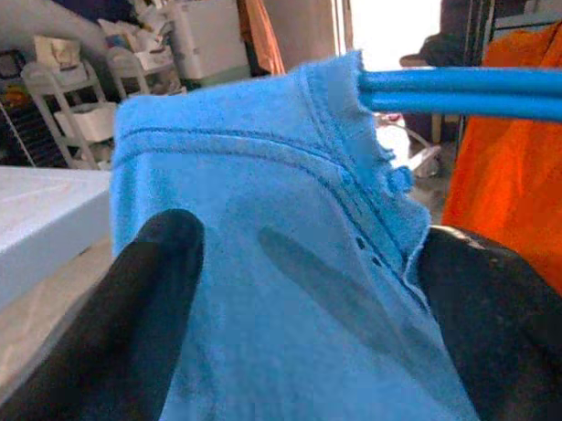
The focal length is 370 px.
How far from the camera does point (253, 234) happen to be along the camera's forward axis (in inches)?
4.47

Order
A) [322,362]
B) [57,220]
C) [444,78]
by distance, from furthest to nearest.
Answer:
[57,220]
[322,362]
[444,78]

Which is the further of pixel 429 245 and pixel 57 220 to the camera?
pixel 57 220

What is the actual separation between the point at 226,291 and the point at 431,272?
0.07 metres

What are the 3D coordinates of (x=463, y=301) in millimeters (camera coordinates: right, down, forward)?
(38, 19, 76)

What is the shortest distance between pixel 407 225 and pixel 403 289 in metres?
0.02

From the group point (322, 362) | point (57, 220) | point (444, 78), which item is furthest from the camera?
point (57, 220)

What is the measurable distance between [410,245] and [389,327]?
3.1 centimetres

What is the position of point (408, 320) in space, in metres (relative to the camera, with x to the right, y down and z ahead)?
(0.036, 0.031, 0.104)

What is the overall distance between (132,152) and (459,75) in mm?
97

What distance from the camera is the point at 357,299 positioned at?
11.0 cm

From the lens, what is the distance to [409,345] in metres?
0.11

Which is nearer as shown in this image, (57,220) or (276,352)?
(276,352)

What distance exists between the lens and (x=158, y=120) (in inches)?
4.55

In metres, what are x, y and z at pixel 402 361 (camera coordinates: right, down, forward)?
(0.038, 0.047, 0.115)

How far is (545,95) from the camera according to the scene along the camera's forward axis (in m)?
0.07

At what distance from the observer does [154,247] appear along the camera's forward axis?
3.03 inches

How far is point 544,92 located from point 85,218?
16.63 inches

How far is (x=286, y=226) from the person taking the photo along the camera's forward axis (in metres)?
0.11

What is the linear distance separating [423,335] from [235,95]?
86 millimetres

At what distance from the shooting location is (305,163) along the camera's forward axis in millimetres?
94

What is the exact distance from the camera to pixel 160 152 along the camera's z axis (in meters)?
0.11

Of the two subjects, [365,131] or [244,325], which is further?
[244,325]
